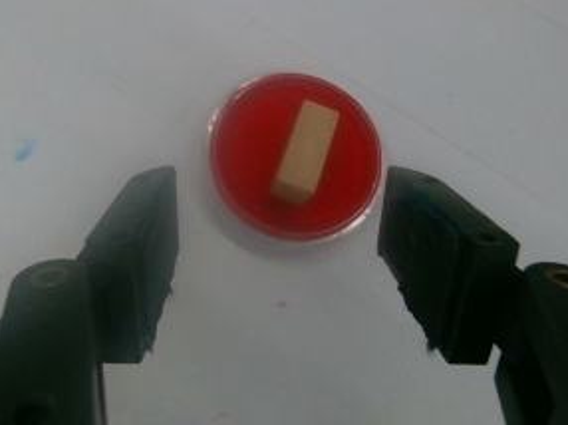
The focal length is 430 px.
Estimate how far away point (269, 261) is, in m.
0.189
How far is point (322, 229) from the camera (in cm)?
18.0
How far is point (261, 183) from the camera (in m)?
0.182
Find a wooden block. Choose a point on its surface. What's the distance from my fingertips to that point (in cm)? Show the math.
Where the fingertips would meet: at (279, 211), depth ≈ 11.2 cm
Wooden block: at (304, 149), depth ≈ 16.3 cm
Ahead = object depth − fingertip depth = 16.3 − 11.2 = 5.1 cm
Right of the fingertips ≈ 1.3 cm
Down from the fingertips ≈ -2.0 cm
Distance = √(ahead² + right² + down²) = √(5.1² + 1.3² + (-2.0)²) = 5.6 cm
